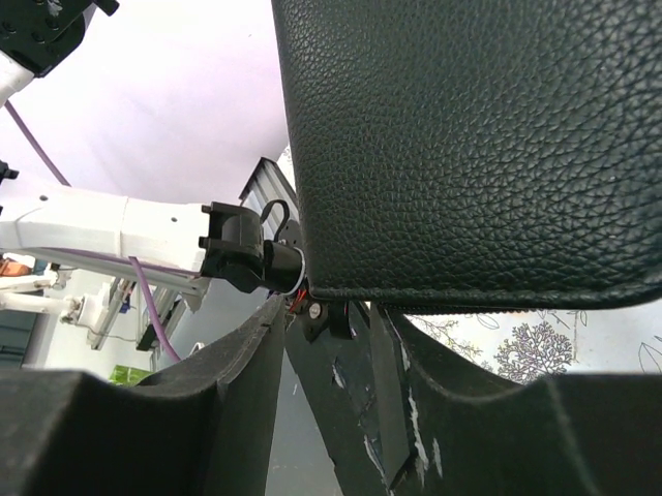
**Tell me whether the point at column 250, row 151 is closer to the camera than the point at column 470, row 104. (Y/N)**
N

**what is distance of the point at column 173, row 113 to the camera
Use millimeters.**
665

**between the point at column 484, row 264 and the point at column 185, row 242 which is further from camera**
point at column 185, row 242

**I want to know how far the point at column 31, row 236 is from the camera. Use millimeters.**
386

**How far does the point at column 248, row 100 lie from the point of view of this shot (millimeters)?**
698

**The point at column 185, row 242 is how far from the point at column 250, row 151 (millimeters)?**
368

